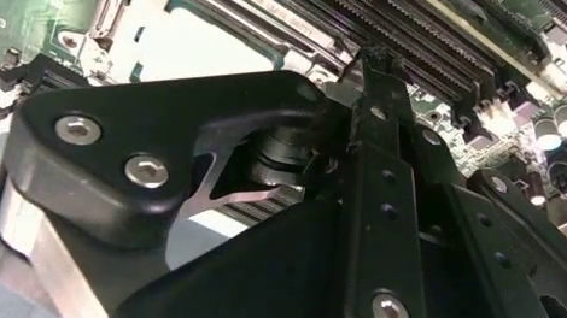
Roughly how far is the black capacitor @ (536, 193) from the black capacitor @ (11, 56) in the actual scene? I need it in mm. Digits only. 212
